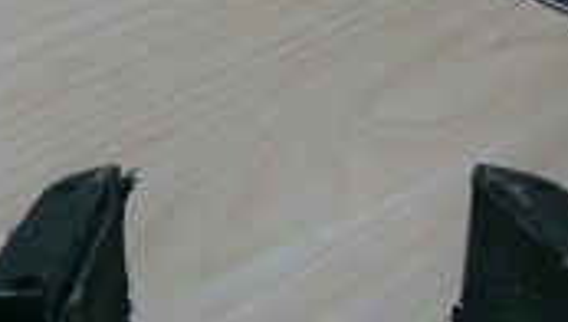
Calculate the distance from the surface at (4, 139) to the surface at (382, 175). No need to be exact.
13 cm
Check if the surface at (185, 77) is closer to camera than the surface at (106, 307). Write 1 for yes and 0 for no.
0
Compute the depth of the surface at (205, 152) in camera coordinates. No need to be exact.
24 cm
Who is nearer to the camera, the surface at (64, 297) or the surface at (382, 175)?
the surface at (64, 297)
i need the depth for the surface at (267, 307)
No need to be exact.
20 cm
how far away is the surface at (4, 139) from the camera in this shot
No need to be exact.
23 cm
